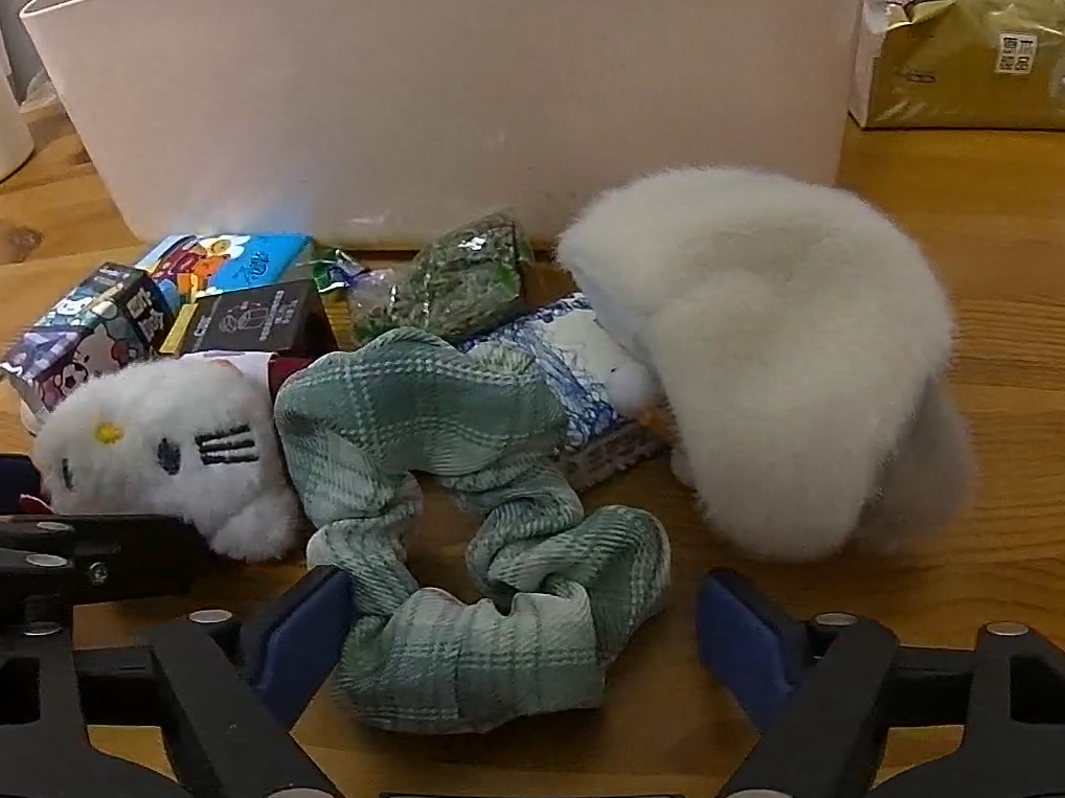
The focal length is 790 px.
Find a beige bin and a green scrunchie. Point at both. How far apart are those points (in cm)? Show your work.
Beige bin: at (393, 49), depth: about 19.5 cm
Green scrunchie: at (382, 413), depth: about 14.6 cm
Offset in the image plane: about 9.8 cm
Depth offset = 19.5 - 14.6 = 4.9 cm
Total distance = sqrt(offset in the image plane^2 + depth offset^2) = sqrt(9.8^2 + 4.9^2) = 11.0 cm
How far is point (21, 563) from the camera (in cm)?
11.2
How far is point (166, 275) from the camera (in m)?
0.245
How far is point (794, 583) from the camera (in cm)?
16.9
